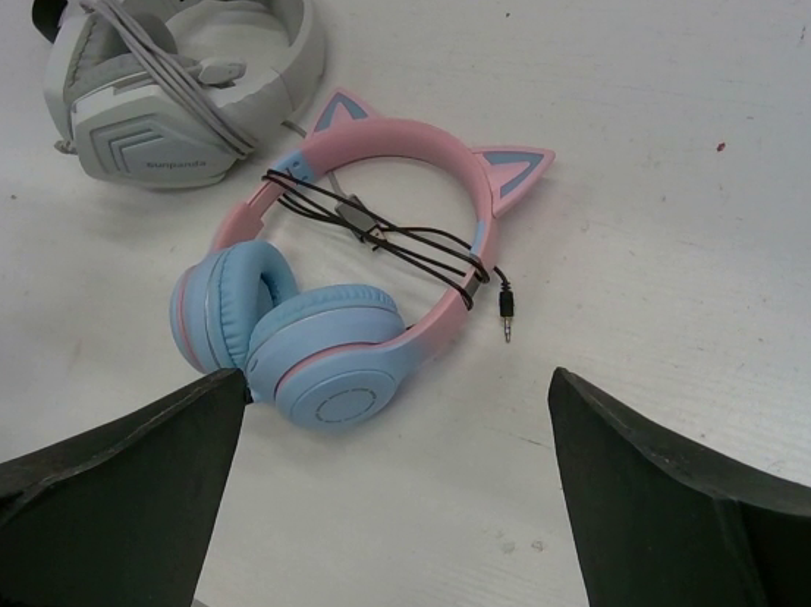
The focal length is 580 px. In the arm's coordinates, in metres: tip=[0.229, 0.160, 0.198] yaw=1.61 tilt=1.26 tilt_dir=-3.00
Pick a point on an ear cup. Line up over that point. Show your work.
Ear cup: at (222, 296)
Going straight down, the gripper lands at: (512, 465)
Gap right in the picture ~ -0.139 m
Gap up in the picture ~ 0.083 m
Picture right, in the arm's axes = (cos(yaw), sin(yaw)) = (cos(1.61), sin(1.61)) = (-0.039, 0.999)
Picture up, in the arm's axes = (-sin(yaw), cos(yaw)) = (-0.999, -0.039)
Move = gap right * picture right + gap up * picture up = -0.139 * (-0.039, 0.999) + 0.083 * (-0.999, -0.039) = (-0.077, -0.142) m
New position = tip + move = (0.229, 0.160) + (-0.077, -0.142) = (0.152, 0.018) m
Distance to move = sqrt((-0.077)**2 + (-0.142)**2) = 0.162 m
Lined up to begin with (within 0.02 m)? 0.162 >= 0.02, so no
